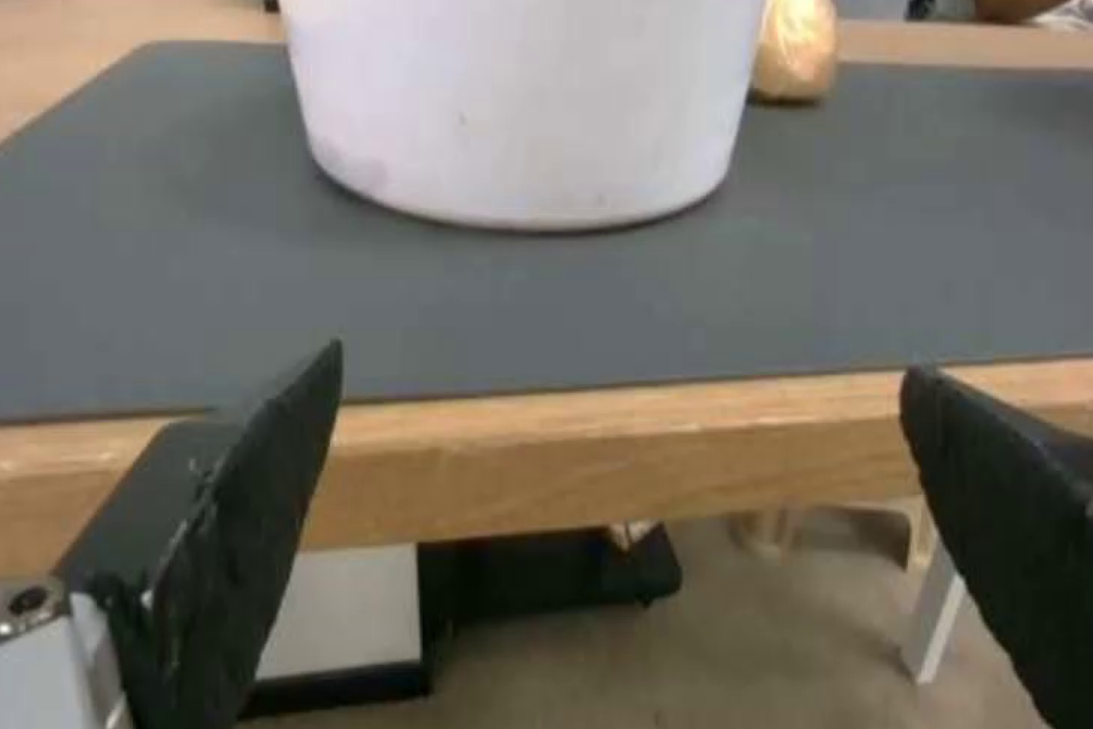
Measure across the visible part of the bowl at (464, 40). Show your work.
Real span ≈ 18.8 cm
Opposite edges: (287, 40), (760, 40)
Apparent span = 760 − 287 = 473 px
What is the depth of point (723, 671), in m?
1.196
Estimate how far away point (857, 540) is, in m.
1.460
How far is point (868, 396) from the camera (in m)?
0.224
